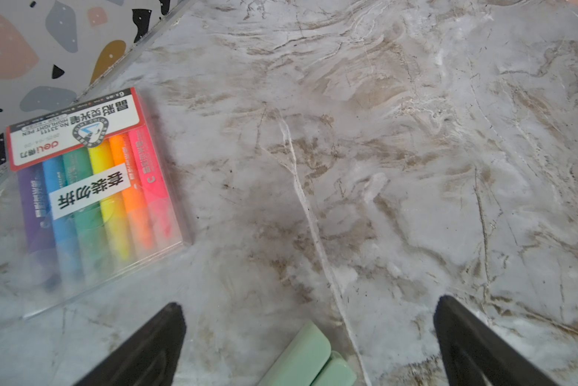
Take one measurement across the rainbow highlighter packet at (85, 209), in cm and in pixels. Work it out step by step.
Real span ≈ 13.3 cm
Endpoints: (54, 112), (108, 280)
Apparent span = √((108 - 54)² + (280 - 112)²) = 176 px
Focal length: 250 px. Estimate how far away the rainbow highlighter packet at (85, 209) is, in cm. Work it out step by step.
Distance = focal length · real span / apparent span = 250 · 13.3 / 176 = 18.9 cm
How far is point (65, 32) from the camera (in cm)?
24.2
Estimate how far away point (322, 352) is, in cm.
14.3
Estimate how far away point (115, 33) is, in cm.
28.3
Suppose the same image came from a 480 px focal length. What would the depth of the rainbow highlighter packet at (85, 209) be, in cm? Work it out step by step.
Distance = focal length · real span / apparent span = 480 · 13.3 / 176 = 36.3 cm
